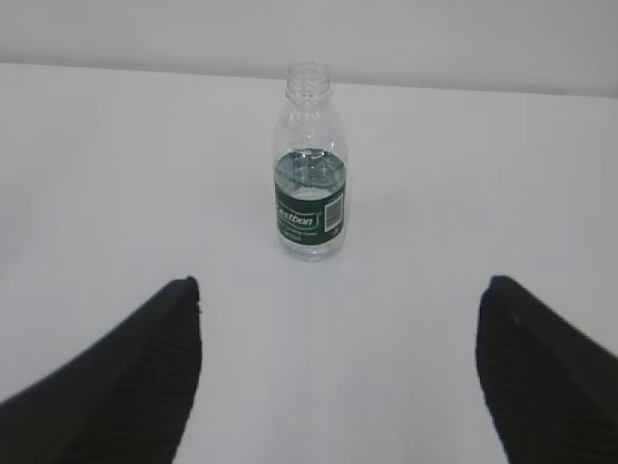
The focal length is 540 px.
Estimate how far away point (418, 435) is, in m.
0.362
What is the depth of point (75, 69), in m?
0.683
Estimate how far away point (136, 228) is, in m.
0.492
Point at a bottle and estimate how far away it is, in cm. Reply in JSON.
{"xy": [310, 151], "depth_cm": 39.7}
